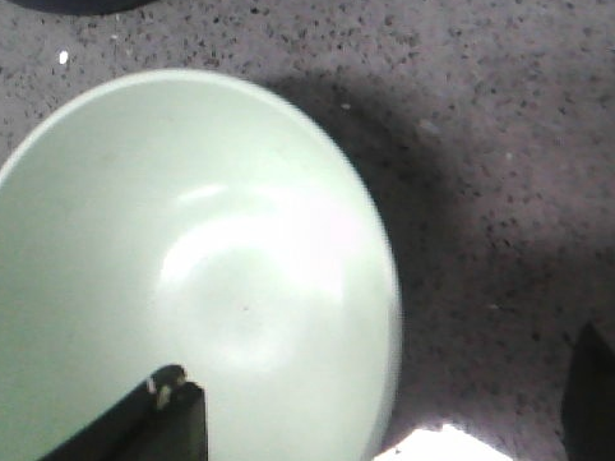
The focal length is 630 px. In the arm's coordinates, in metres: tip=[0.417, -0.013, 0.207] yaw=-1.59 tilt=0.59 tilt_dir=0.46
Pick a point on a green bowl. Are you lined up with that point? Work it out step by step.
Green bowl: pixel (176, 220)
Spot straight below the gripper: (463, 374)
Error right in the image ≈ -0.095 m
Error up in the image ≈ 0.054 m
Image right, in the arm's axes = (cos(yaw), sin(yaw)) = (cos(-1.59), sin(-1.59)) = (-0.019, -1.000)
Image up, in the arm's axes = (-sin(yaw), cos(yaw)) = (1.000, -0.019)
Move = error right × image right + error up × image up = -0.095 × (-0.019, -1.000) + 0.054 × (1.000, -0.019) = (0.056, 0.094) m
Goal = tip + move = (0.417, -0.013) + (0.056, 0.094) = (0.473, 0.081) m
Length of the move = √(0.056² + 0.094²) = 0.109 m
Lined up (within 0.02 m)? 0.109 ≥ 0.02, so no
